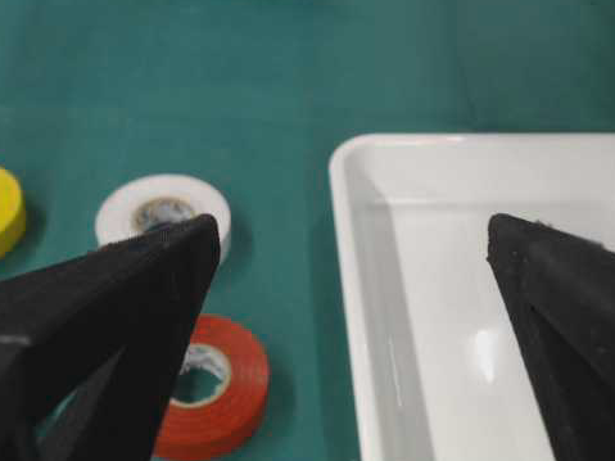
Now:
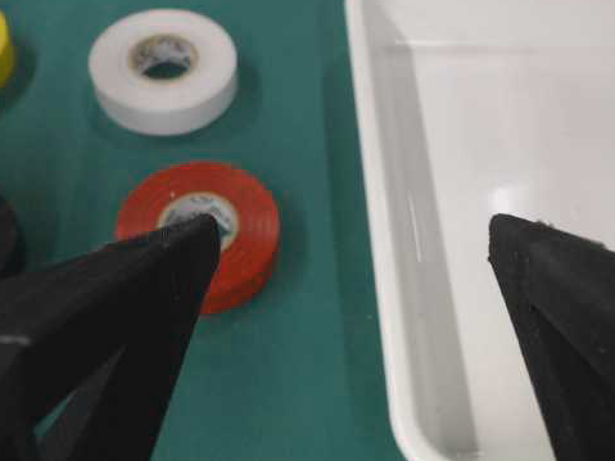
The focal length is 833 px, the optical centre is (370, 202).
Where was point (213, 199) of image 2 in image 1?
[207, 350]
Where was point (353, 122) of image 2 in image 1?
[337, 275]
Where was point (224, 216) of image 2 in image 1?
[216, 366]
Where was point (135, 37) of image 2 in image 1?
[138, 201]
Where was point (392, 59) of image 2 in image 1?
[372, 216]
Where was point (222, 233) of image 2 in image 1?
[215, 383]
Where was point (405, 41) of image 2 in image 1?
[384, 199]
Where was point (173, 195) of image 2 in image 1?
hidden
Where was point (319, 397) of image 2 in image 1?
out of view
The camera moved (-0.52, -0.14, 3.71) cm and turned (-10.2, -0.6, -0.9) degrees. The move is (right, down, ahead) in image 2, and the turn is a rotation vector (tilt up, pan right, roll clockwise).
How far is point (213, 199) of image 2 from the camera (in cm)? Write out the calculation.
Same point in image 1: (207, 350)
Lens distortion: small
Corrected for the turn = (207, 350) rotated by (10.2, 0.6, 0.9) degrees = (217, 198)
Disparity in x = 217 - 213 = 4 px, too small to triangulate
Estimated depth: about 38.5 cm
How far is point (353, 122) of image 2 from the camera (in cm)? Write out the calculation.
Same point in image 1: (337, 275)
Lens distortion: small
Corrected for the turn = (337, 275) rotated by (10.2, 0.6, 0.9) degrees = (346, 126)
Disparity in x = 346 - 353 = -7 px, too small to triangulate
Estimated depth: about 44.5 cm
